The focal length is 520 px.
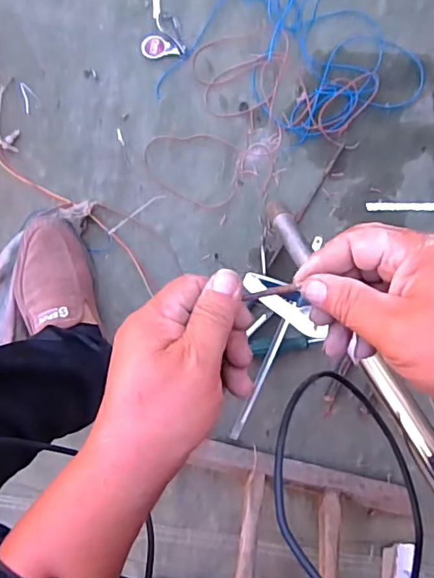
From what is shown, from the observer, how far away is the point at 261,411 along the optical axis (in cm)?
69.2

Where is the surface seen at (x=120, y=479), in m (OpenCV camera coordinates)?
(-0.050, 0.098, 0.267)

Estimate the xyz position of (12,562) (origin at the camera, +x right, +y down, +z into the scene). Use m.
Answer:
(-0.103, 0.138, 0.260)

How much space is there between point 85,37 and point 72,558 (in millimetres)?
568

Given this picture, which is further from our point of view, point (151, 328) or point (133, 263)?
point (133, 263)

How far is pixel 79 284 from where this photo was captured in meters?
0.624

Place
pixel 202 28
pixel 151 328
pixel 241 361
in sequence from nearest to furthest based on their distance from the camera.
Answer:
pixel 151 328 → pixel 241 361 → pixel 202 28

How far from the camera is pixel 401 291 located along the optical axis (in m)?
0.271

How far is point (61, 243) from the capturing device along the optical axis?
62.8cm

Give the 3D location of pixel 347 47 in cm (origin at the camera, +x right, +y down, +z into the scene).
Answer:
(15.1, -28.1, 59.7)

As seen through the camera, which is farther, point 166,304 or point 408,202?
point 408,202

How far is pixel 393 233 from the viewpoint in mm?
277

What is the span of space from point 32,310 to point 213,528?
1.292ft

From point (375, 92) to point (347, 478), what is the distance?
0.475 m

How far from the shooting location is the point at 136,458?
0.267 metres

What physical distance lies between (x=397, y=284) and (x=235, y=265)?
0.392 metres

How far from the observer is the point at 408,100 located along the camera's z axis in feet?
2.001

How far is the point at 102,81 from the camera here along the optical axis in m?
0.621

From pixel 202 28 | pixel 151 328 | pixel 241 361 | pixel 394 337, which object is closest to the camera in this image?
pixel 394 337

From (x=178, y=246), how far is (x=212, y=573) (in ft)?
1.555

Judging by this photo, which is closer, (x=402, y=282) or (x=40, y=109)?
(x=402, y=282)

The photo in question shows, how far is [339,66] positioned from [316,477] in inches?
19.93

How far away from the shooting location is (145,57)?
61.2 cm
